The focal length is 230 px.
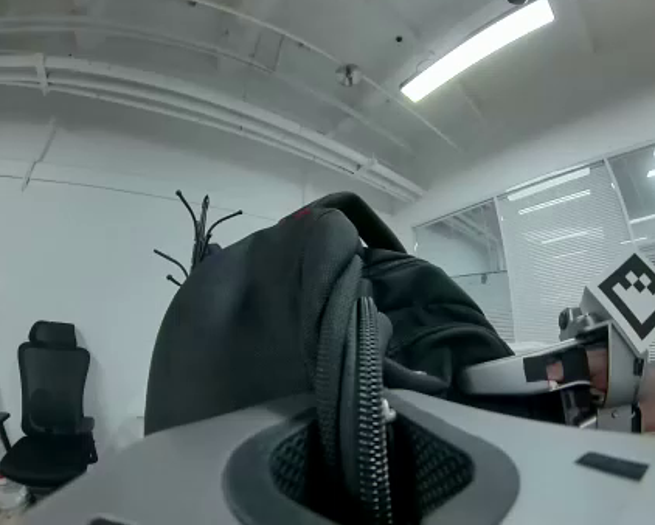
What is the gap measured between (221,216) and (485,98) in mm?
3095

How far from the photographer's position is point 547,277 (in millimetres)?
1507

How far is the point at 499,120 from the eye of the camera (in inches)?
76.86

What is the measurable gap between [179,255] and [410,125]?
2.96m

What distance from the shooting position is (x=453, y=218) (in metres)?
2.40

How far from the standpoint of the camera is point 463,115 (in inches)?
90.94

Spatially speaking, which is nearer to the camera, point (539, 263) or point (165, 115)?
point (539, 263)

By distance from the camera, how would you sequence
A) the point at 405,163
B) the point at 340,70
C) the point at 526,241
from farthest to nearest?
1. the point at 405,163
2. the point at 526,241
3. the point at 340,70

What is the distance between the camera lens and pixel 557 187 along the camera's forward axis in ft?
4.81

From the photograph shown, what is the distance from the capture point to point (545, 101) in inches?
58.97

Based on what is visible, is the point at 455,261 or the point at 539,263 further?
the point at 455,261

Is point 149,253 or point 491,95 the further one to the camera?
point 491,95

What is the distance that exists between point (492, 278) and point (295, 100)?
9.236ft

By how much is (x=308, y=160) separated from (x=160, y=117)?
1546 mm

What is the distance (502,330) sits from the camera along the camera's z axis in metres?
1.81

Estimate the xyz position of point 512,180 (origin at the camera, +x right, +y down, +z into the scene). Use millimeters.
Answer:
(1788, -832, 1823)

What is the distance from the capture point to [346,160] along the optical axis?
222.5 centimetres

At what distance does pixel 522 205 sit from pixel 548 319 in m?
1.08

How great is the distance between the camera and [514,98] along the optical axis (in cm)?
178.2

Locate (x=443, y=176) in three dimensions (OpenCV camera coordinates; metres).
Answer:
(1.368, -1.060, 2.531)

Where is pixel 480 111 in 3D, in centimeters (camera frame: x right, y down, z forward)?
(170.0, -178.4, 210.3)

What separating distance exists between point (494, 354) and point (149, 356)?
1.97 m

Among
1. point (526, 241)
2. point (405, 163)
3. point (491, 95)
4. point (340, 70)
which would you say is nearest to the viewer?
point (340, 70)
